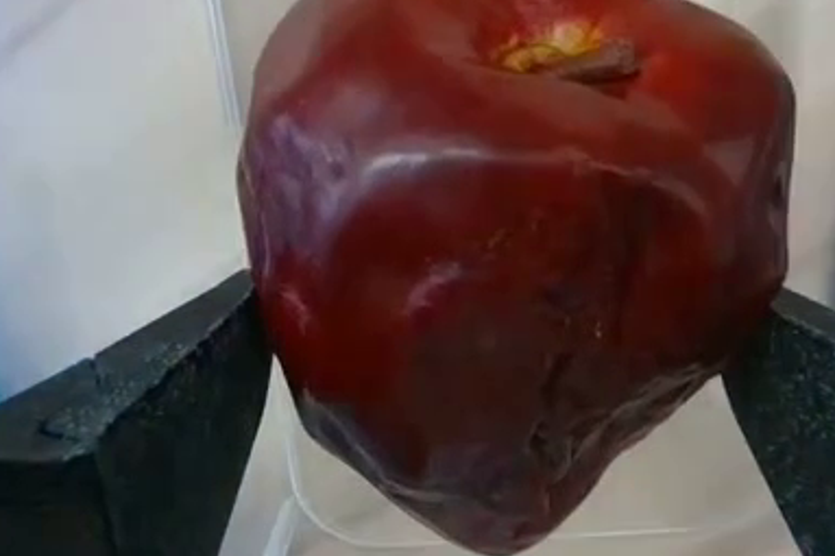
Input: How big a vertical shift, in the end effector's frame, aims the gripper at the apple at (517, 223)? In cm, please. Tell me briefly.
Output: Target offset 2.6 cm up.
